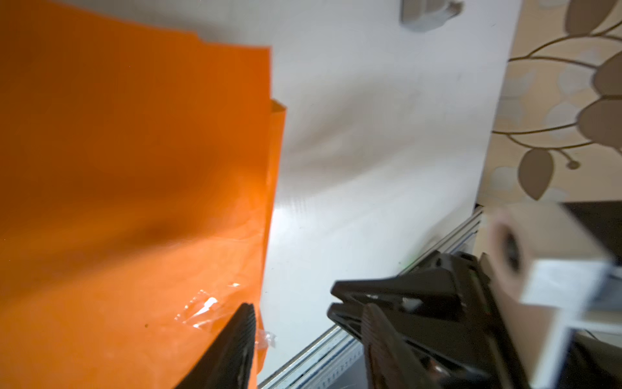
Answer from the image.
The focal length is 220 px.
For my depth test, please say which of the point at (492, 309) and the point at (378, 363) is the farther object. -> the point at (492, 309)
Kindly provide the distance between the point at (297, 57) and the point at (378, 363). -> around 20.4 cm
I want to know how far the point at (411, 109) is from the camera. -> around 29.2 cm
